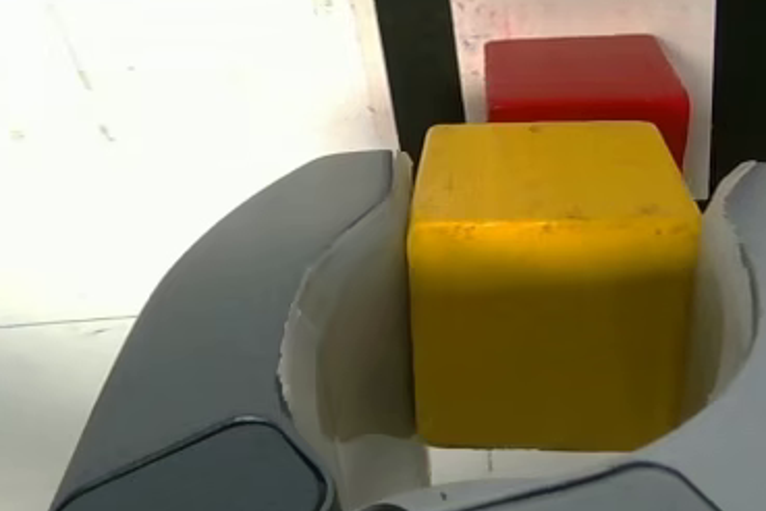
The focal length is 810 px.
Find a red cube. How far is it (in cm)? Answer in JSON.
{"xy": [619, 77], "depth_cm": 17.2}
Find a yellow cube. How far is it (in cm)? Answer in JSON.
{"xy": [551, 239], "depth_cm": 10.5}
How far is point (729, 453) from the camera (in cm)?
6.3
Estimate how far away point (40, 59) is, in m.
0.206
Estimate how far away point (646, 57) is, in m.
0.181
